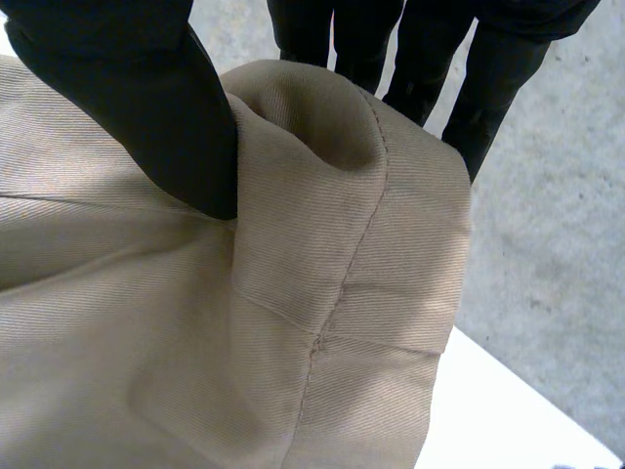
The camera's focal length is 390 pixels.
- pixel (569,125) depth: 51.1 cm
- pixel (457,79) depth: 56.2 cm
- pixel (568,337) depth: 54.9 cm
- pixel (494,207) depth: 56.7 cm
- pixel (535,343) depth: 57.0 cm
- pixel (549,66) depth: 51.0 cm
